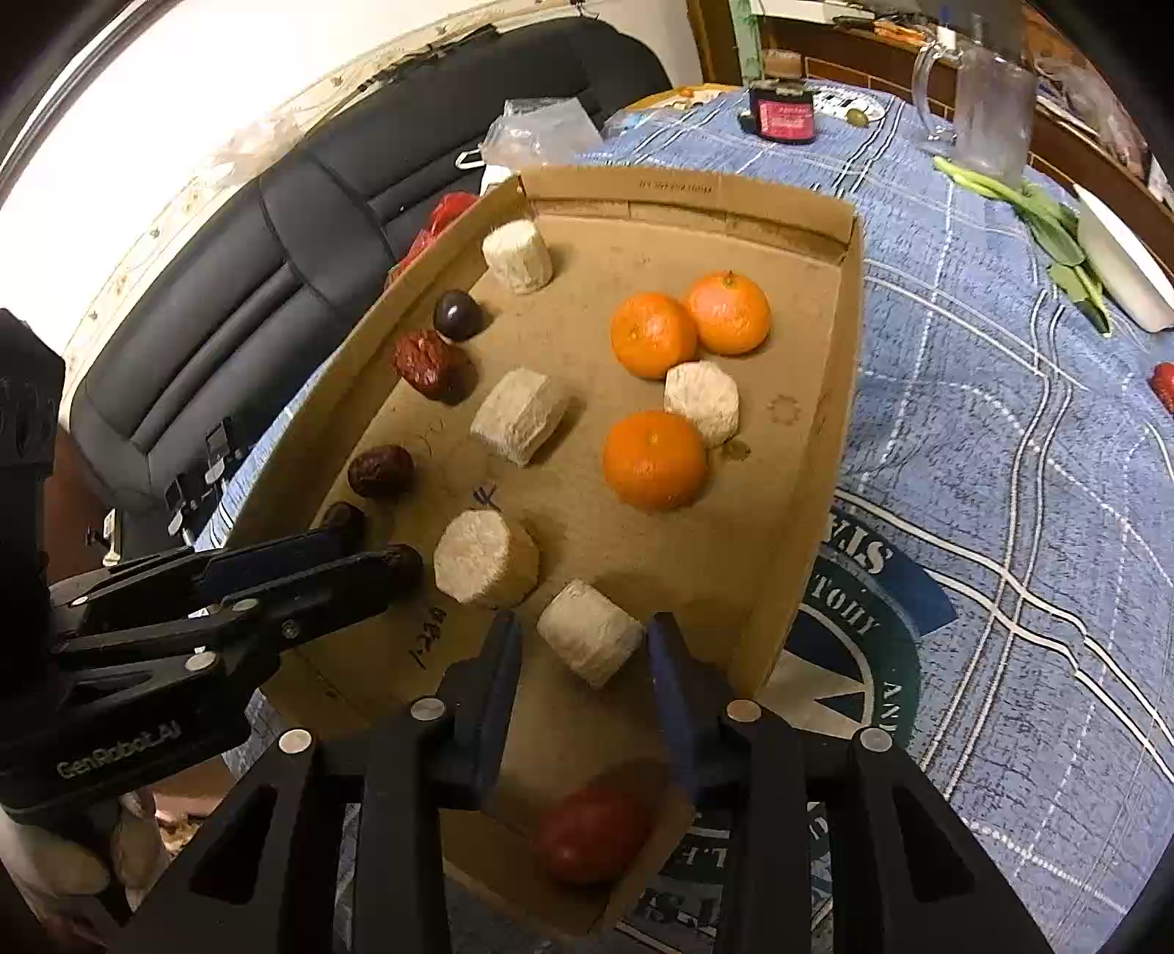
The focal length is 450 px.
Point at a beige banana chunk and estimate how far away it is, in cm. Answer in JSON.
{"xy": [585, 627], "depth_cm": 12.1}
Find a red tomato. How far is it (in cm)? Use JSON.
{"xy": [593, 833], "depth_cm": 9.5}
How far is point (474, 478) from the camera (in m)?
0.175
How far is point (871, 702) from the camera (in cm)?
10.8
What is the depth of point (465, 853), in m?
0.096
